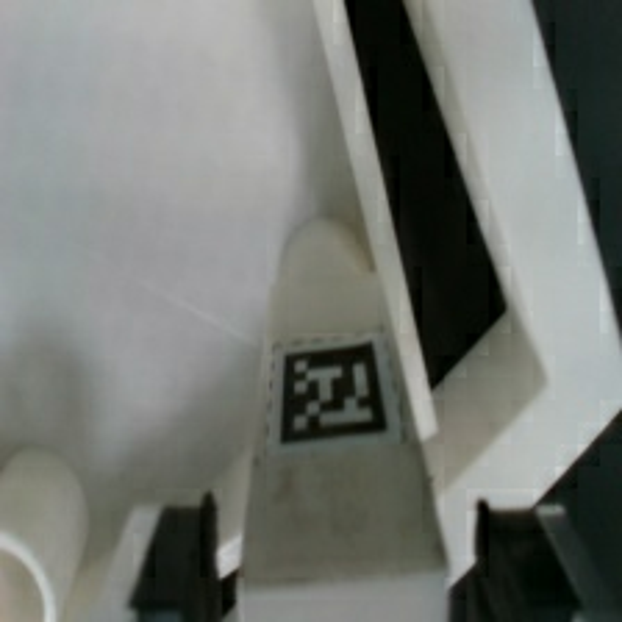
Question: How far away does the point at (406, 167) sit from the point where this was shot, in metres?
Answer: Close to 0.140 metres.

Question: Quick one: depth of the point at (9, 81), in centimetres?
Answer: It's about 13.0 centimetres away.

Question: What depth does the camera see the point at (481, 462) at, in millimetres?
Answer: It's roughly 134 millimetres from the lens.

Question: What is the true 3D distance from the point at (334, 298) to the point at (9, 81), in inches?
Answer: Estimated: 4.1 inches.

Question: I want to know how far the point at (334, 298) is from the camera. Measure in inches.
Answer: That's 4.4 inches.

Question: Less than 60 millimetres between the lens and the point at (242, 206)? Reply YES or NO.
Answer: NO.

